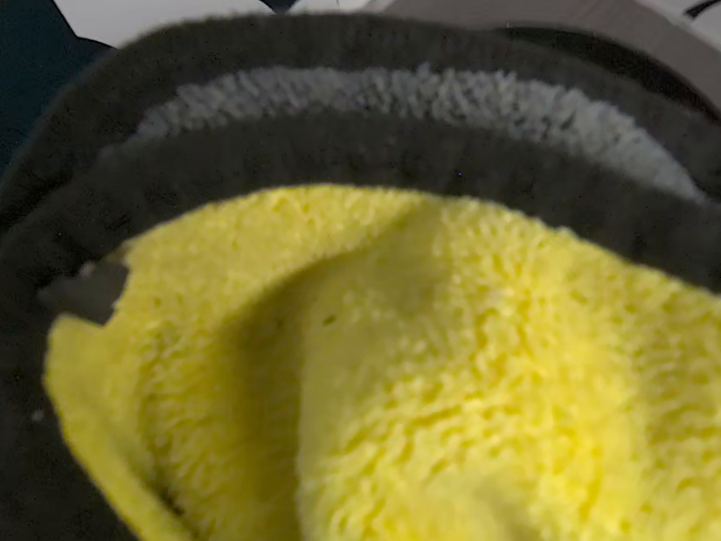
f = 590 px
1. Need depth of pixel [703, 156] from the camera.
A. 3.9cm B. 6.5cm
B.
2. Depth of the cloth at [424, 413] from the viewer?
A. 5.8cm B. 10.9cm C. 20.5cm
A.
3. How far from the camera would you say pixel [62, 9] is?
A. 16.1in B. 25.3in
A.
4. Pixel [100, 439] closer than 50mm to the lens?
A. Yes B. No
B.
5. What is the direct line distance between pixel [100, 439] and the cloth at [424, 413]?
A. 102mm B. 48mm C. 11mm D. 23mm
B.
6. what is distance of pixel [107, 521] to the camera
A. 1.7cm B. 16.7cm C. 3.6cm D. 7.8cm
D.
